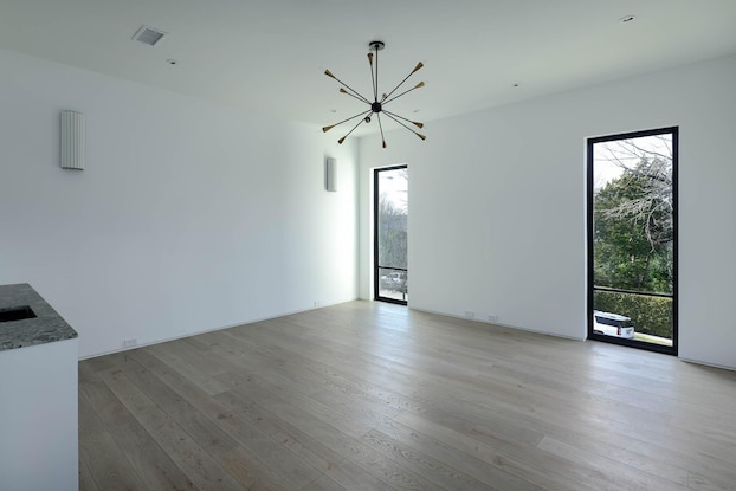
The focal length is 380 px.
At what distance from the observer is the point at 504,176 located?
5191 millimetres

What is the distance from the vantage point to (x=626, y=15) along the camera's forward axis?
116 inches

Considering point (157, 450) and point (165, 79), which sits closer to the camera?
point (157, 450)

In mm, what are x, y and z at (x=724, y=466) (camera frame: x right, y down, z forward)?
(2079, 1291, 2236)

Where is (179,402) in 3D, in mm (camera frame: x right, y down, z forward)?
(-1498, 1249, 2988)

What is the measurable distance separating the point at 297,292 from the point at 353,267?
51.9 inches

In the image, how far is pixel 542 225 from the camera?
4891 mm

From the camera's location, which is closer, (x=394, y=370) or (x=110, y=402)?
(x=110, y=402)

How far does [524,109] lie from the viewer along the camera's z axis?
497cm

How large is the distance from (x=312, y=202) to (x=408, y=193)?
5.18 feet

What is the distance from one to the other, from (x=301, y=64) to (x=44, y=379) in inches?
132

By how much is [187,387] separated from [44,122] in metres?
2.92

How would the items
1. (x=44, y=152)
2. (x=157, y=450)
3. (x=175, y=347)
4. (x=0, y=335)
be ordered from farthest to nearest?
(x=175, y=347) → (x=44, y=152) → (x=157, y=450) → (x=0, y=335)

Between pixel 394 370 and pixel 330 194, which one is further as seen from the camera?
pixel 330 194

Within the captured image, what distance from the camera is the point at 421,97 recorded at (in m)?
4.77

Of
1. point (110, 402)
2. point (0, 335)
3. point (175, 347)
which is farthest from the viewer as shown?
point (175, 347)

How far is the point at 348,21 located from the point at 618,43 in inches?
93.7

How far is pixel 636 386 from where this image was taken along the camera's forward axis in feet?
10.9

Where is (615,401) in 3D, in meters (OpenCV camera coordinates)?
(1.97, 1.24, 3.04)

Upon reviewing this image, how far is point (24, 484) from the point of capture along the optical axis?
4.34 feet

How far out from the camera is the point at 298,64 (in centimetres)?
376

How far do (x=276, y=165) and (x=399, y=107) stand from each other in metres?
1.99

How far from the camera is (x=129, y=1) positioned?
270 centimetres
